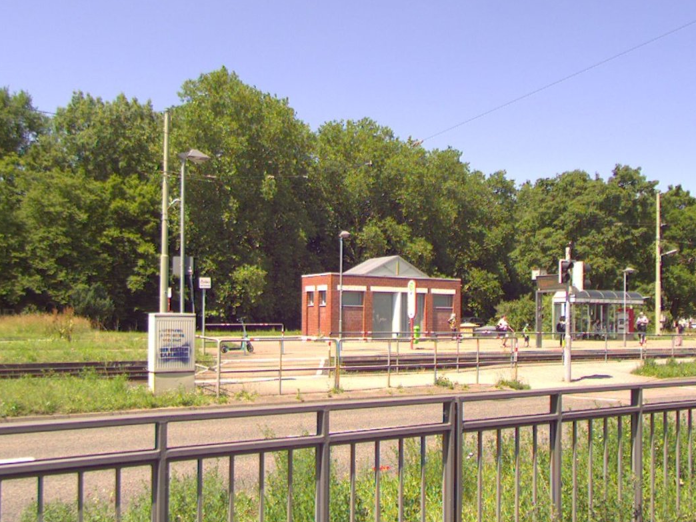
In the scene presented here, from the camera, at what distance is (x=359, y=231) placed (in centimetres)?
6703

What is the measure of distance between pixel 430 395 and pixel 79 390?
22.3 feet

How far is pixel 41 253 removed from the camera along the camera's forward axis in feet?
151

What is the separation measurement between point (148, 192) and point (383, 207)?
28.0m

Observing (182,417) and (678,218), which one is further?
(678,218)

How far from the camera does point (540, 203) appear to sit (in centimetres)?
6669

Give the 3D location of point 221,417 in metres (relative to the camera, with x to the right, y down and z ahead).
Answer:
(-1.94, 2.28, 9.78)

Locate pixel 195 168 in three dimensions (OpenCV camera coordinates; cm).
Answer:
(-1283, -741, 5495)

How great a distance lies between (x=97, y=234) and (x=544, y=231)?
4330cm

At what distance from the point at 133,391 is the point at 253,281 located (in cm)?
4210

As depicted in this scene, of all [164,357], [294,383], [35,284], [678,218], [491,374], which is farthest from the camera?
[678,218]

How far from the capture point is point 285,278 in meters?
60.4

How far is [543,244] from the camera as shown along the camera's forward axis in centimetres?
6283

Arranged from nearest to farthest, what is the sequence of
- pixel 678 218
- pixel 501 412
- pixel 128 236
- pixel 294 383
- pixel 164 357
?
1. pixel 501 412
2. pixel 164 357
3. pixel 294 383
4. pixel 128 236
5. pixel 678 218

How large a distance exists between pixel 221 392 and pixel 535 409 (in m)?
5.36

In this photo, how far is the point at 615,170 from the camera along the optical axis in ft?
206

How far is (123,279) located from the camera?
51145 millimetres

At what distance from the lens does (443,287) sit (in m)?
36.6

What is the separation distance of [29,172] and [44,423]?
1821 inches

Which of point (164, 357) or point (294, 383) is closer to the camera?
point (164, 357)

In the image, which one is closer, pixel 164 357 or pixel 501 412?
pixel 501 412

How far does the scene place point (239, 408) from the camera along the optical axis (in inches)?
428

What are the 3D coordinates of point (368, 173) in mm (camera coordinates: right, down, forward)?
(2053, -8616, 68422)
